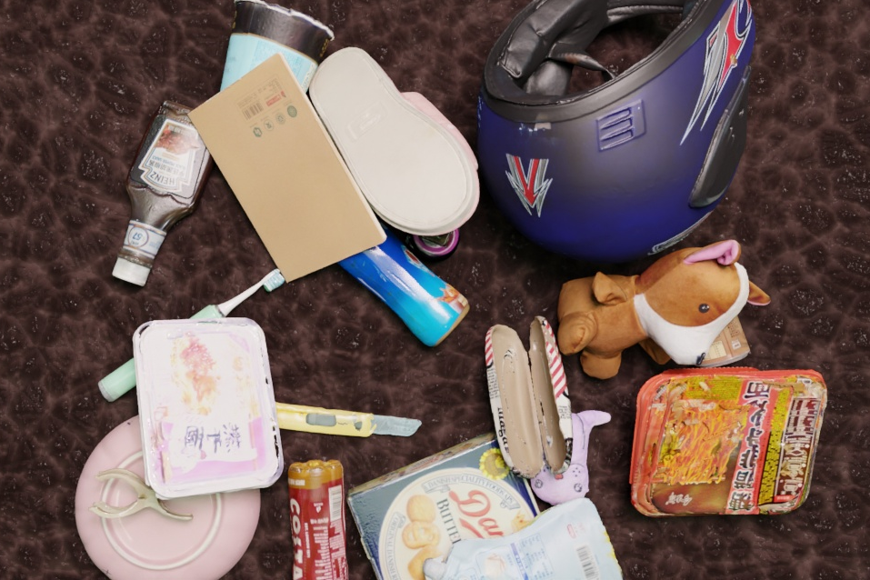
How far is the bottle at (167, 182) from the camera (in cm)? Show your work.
Edges: (190, 109), (122, 280)
Actual span ≈ 19.7 cm
Span in pixels = √((190 − 122)² + (280 − 109)²) = 184 px
Focal length ≈ 830 px
Depth = focal length × actual span ÷ span in pixels = 830 × 19.7 ÷ 184 = 88.9 cm
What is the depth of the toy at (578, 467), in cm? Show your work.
Edges: (606, 412), (548, 503)
Actual span ≈ 11.3 cm
Span in pixels = √((606 − 548)² + (503 − 412)²) = 108 px
Depth = focal length × actual span ÷ span in pixels = 830 × 11.3 ÷ 108 = 86.8 cm
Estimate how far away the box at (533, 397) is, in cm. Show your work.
Edges: (533, 319), (560, 475)
Actual span ≈ 16.3 cm
Span in pixels = √((560 − 533)² + (475 − 319)²) = 158 px
Depth = focal length × actual span ÷ span in pixels = 830 × 16.3 ÷ 158 = 85.6 cm
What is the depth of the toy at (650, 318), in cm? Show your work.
Edges: (557, 337), (769, 295)
Actual span ≈ 21.5 cm
Span in pixels = √((769 − 557)² + (337 − 295)²) = 216 px
Depth = focal length × actual span ÷ span in pixels = 830 × 21.5 ÷ 216 = 82.6 cm
